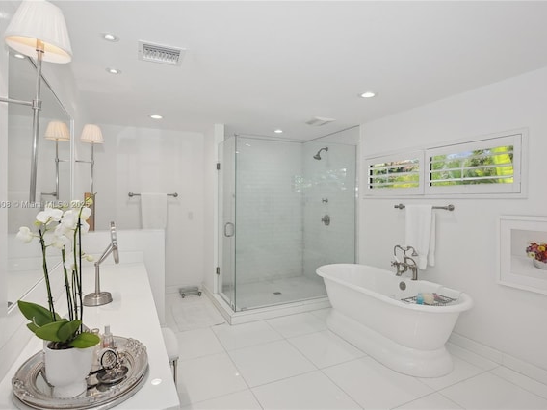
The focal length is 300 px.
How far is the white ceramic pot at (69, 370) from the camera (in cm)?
90.5
